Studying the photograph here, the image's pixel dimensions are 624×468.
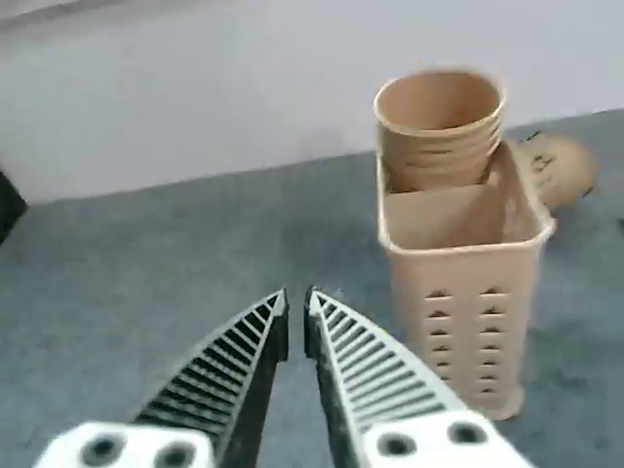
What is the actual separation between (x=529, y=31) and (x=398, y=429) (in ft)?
1.694

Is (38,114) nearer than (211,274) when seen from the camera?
No

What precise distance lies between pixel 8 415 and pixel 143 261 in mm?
175

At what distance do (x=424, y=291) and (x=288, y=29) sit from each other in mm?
368

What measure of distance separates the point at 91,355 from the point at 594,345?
392mm

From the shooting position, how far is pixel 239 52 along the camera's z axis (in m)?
0.488

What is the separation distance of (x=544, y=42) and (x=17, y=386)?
61.5 centimetres

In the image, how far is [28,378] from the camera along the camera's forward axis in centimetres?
38.1

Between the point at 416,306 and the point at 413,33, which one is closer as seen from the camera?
the point at 416,306

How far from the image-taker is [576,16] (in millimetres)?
459

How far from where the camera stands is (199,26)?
0.470 meters

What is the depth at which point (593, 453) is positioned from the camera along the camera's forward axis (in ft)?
0.813

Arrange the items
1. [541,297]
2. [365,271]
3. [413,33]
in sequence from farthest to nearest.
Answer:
[413,33] > [365,271] > [541,297]

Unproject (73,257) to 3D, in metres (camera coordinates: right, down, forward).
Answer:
(-0.267, 0.025, 0.495)

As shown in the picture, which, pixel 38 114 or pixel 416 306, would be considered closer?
pixel 416 306

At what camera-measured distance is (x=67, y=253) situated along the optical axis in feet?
1.659

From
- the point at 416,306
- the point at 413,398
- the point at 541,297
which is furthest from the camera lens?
the point at 541,297

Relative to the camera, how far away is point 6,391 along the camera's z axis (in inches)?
14.78

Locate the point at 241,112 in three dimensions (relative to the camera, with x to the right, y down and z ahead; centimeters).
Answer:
(-8.6, -15.0, 53.6)

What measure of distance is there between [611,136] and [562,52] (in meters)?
0.109

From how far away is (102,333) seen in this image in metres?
0.400

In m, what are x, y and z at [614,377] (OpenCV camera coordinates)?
(0.190, 0.090, 0.276)

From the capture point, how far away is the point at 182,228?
0.493 meters
